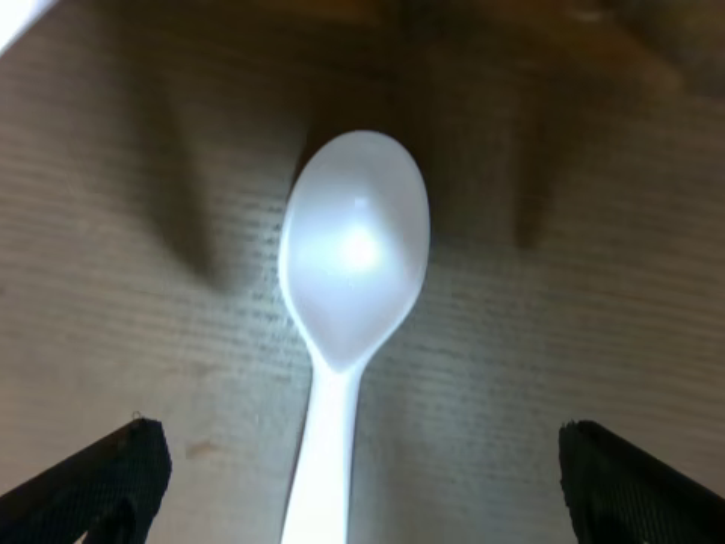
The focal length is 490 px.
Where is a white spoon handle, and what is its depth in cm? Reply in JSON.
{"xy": [316, 519], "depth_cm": 15.9}
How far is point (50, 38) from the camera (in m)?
0.097
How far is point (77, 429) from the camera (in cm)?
14.4
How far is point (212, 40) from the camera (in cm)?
9.7
